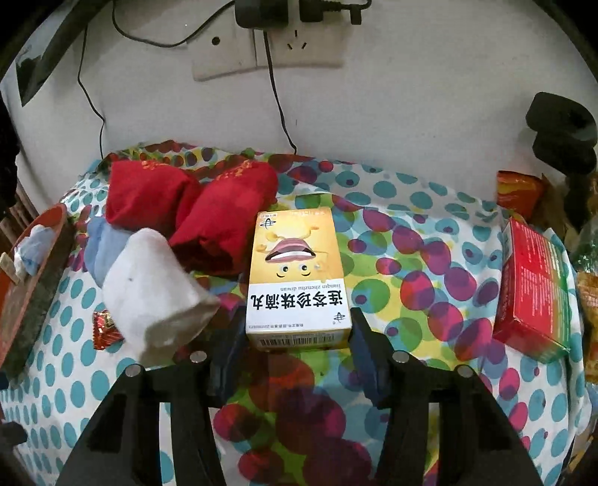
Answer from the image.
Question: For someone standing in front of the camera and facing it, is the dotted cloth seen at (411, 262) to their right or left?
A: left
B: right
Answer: A

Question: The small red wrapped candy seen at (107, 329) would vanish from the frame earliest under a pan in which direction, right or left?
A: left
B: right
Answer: B

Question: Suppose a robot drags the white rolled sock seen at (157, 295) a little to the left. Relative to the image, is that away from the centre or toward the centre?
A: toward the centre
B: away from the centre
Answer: B

